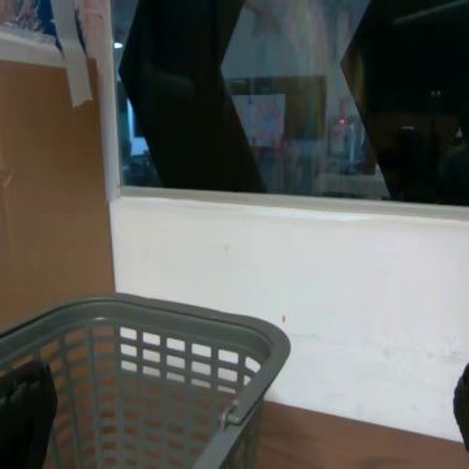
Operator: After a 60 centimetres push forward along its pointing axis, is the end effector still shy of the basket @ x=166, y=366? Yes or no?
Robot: no
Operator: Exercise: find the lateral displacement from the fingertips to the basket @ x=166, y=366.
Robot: left 10.4 centimetres
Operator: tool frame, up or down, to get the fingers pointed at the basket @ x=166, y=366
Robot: down
